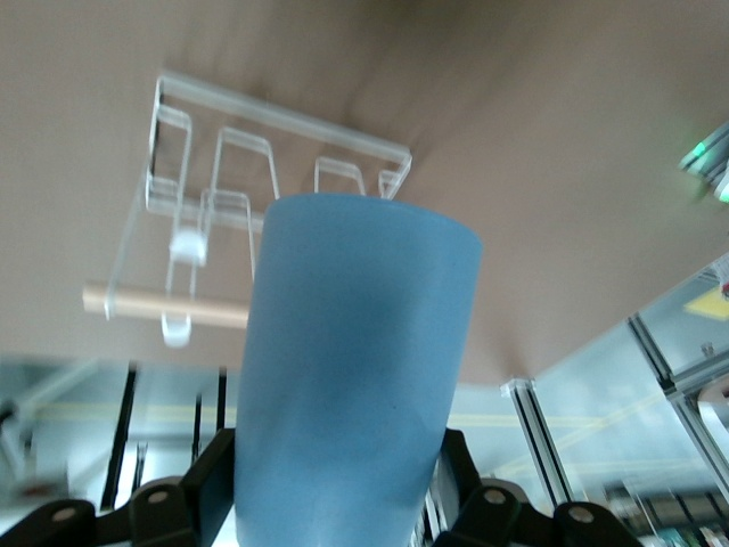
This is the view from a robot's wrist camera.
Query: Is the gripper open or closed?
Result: The gripper is partly open, with its fingers spread around an object.
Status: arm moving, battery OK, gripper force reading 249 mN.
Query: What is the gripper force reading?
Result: 249 mN
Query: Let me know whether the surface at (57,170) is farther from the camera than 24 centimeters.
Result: yes
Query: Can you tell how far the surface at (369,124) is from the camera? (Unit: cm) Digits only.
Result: 39.5
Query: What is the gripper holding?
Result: A blue cup
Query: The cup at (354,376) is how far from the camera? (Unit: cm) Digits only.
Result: 11.6
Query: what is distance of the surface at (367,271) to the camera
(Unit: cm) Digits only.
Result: 11.5
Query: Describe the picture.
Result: A blue cup sits between black gripper fingers above a light brown surface, with a white wire rack holding a wooden rod behind it and metal framing around the edges.
